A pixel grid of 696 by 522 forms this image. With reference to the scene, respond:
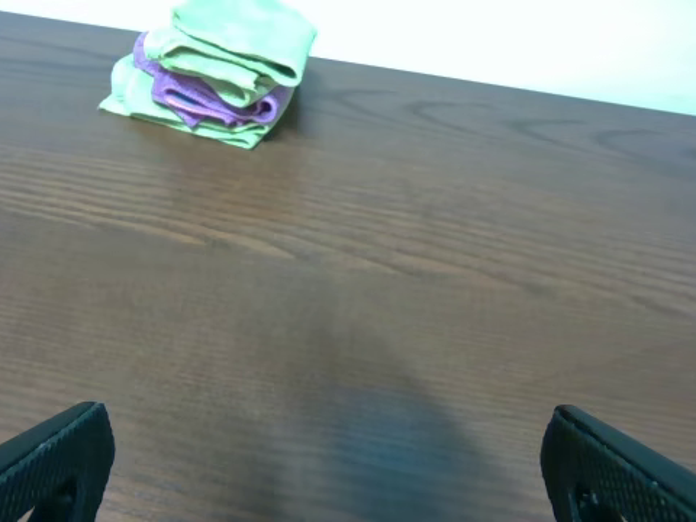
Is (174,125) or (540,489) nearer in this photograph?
(540,489)

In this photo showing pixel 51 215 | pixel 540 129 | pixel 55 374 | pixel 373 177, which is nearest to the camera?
pixel 55 374

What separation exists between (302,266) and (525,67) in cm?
44.3

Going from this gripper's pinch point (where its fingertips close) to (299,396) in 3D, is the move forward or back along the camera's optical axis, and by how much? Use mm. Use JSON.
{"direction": "forward", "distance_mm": 156}

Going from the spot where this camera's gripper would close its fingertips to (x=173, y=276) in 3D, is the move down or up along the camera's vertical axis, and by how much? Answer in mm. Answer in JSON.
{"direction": "up", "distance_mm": 24}

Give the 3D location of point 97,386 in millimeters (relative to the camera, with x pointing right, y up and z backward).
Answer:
(-130, -65, -235)

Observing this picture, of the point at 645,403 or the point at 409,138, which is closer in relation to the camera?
the point at 645,403

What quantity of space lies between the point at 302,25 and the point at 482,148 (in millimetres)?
206

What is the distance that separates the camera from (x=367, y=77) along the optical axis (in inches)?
21.74

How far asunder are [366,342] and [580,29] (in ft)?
1.643

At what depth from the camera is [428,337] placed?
0.294m

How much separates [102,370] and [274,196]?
7.17 inches

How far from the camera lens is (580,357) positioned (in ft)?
0.991

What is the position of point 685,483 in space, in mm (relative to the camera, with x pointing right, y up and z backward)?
(45, -30, -65)

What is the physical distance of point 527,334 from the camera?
0.309 metres

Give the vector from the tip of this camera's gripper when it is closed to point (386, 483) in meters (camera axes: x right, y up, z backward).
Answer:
(0.024, -0.073, -0.131)

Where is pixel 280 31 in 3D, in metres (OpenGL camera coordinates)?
(-0.057, 0.193, -0.391)

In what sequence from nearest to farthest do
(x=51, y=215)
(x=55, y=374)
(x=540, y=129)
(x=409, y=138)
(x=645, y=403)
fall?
(x=55, y=374), (x=645, y=403), (x=51, y=215), (x=409, y=138), (x=540, y=129)

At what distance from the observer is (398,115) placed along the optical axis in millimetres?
495

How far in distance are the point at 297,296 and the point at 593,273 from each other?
8.86 inches

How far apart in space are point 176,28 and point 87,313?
8.58 inches

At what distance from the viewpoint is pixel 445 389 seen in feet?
0.884

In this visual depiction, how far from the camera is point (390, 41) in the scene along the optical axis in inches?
22.70

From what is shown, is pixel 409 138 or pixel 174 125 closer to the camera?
pixel 174 125

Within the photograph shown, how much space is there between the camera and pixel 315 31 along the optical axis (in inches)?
16.97

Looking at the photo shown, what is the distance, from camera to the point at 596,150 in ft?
1.656

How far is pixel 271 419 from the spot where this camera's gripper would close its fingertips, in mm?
156
